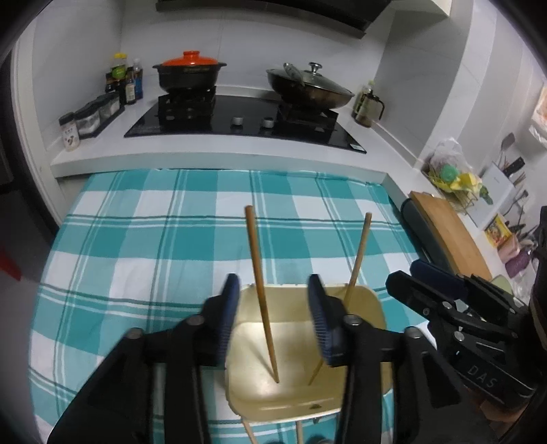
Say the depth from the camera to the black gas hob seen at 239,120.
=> about 53.2 cm
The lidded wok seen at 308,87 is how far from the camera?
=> about 50.9 cm
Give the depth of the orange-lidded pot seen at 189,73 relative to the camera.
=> about 46.6 cm
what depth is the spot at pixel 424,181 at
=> about 61.2 cm
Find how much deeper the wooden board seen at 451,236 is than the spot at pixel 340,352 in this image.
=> about 32.2 cm
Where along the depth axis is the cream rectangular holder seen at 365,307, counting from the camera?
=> about 20.6 cm
